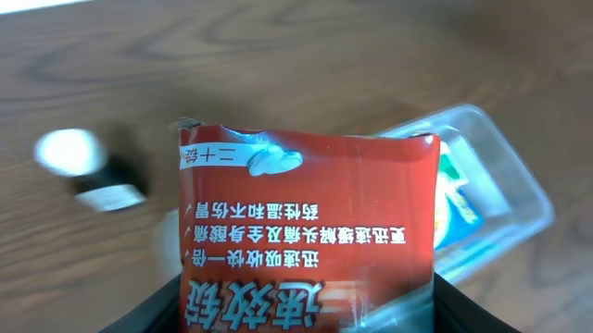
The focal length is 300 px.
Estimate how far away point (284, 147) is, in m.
0.07
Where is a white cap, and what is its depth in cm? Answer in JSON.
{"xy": [70, 153], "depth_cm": 20.4}
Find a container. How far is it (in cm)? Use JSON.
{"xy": [505, 194], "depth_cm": 30.1}
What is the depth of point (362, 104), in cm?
39.8
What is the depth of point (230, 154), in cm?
6.9
